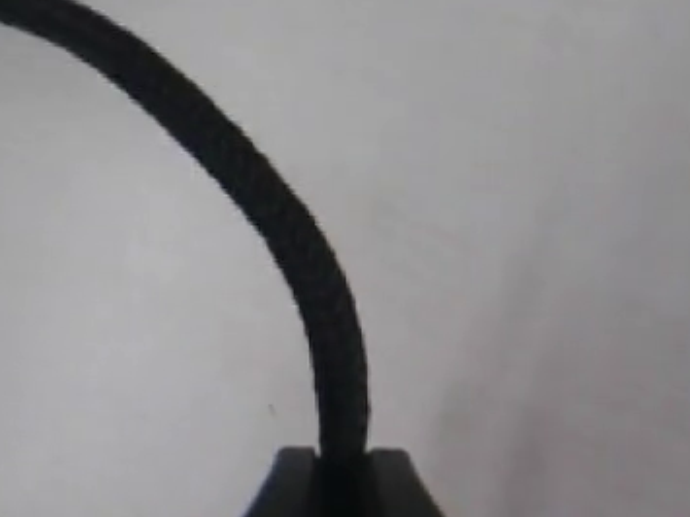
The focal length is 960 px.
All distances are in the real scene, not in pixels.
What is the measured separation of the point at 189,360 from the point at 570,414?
7.7 centimetres

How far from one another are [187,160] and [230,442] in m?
0.059

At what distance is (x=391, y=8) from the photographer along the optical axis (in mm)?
194

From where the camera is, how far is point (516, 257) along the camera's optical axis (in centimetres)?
19.2

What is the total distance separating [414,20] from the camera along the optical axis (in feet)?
0.636

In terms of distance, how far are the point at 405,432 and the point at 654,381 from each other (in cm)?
4.9

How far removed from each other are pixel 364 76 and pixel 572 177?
4.6 centimetres

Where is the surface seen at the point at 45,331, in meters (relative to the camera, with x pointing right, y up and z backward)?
(-0.062, -0.015, -0.198)

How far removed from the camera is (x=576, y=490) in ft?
0.625

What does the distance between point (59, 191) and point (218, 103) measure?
3.8 centimetres

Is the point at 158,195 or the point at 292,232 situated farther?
the point at 158,195

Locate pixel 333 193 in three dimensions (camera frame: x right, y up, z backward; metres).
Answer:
(-0.002, 0.013, -0.194)

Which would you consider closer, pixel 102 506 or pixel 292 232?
pixel 292 232

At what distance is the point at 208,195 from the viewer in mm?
196

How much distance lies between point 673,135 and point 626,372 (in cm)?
4.7

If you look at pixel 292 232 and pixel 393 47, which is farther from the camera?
pixel 393 47

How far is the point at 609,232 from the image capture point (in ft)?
0.625

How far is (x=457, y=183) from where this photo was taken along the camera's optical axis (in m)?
0.193

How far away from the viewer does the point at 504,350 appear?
19.1cm

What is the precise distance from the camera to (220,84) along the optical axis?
196 mm

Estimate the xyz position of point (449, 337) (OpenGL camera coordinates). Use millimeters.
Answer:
(21, -16, -192)
